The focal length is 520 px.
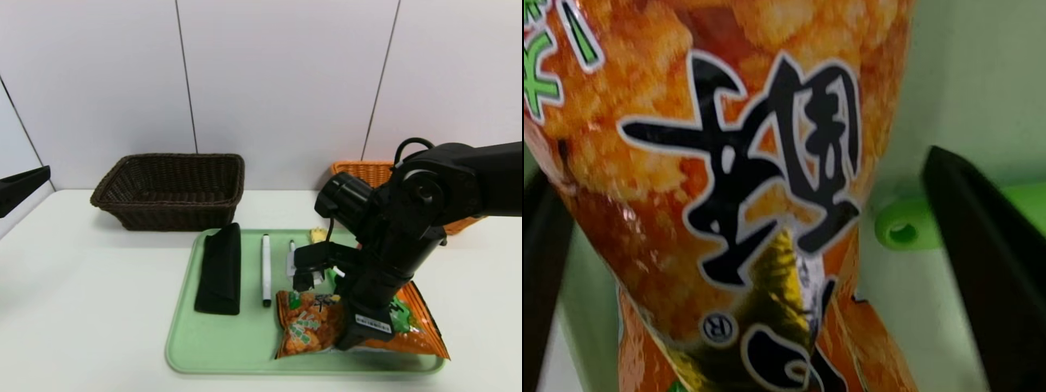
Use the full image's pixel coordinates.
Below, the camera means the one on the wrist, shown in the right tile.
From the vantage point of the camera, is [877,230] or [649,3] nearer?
[649,3]

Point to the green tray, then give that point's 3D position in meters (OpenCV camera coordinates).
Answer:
(1033, 62), at (0.059, -0.032, 0.136)

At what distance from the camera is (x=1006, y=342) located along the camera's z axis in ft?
0.335

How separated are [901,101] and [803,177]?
0.227 ft

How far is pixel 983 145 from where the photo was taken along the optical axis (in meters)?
0.144

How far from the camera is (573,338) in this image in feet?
0.490

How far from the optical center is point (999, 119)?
0.464ft

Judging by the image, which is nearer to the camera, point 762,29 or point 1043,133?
point 762,29

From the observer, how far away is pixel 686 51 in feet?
0.215

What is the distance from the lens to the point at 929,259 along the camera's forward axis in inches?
6.26

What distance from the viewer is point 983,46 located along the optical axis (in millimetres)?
132

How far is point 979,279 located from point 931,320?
6.3 cm

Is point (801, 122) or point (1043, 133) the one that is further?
point (1043, 133)

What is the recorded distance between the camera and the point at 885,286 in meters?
0.161

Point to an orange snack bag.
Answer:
[704,134]

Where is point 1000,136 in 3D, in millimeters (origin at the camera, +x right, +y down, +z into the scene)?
(55, -15, 143)

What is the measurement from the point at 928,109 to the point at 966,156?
18mm

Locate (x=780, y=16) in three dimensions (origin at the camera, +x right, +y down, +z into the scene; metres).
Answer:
(-0.001, -0.023, 0.068)

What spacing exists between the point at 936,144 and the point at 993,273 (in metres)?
0.046
